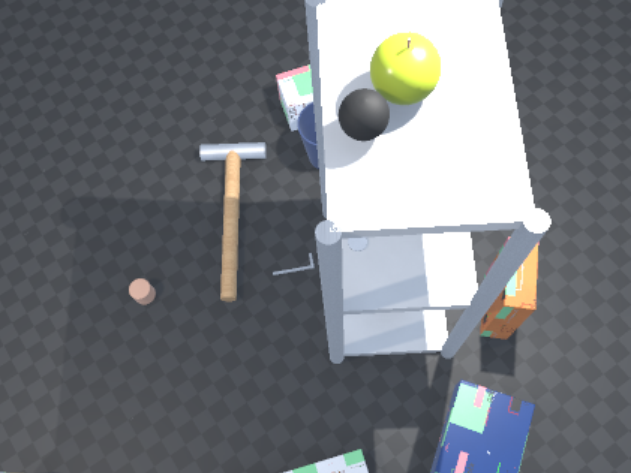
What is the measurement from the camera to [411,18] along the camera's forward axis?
0.606 m

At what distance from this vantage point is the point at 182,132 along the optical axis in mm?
1147

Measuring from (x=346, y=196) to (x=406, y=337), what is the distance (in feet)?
1.591

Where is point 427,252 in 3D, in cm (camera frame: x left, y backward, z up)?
(-13.4, -77.1, -1.9)

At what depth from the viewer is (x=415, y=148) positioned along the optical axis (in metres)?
0.554

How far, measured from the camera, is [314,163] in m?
1.095

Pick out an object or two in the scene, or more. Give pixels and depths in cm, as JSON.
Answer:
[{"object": "ball", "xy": [363, 114], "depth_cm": 52.3}]

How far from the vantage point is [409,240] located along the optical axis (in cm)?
77.8

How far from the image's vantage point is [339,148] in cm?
55.7

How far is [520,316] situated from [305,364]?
0.324 m

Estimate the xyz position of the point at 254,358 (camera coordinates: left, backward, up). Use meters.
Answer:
(0.094, -0.988, -0.187)

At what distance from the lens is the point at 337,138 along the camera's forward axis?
0.561 m

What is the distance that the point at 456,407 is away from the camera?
35.15 inches

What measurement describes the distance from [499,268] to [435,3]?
0.254m
